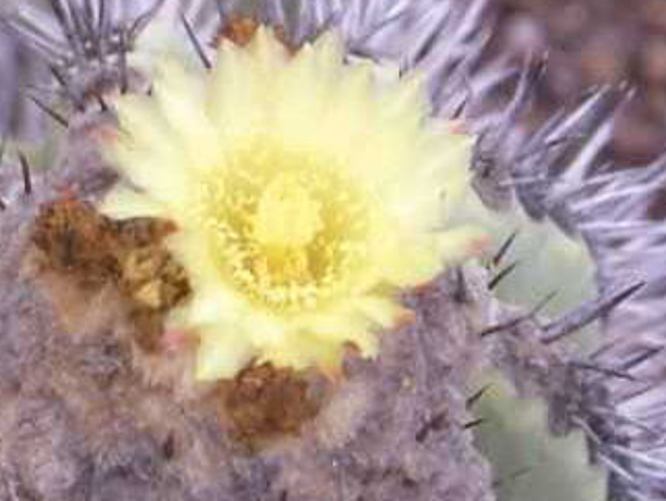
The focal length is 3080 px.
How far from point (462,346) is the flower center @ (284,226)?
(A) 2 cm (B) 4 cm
B
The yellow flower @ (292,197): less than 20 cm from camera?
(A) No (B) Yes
A
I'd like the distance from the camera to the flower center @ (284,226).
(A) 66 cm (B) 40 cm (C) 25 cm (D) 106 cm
B
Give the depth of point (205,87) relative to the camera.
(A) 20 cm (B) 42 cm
B
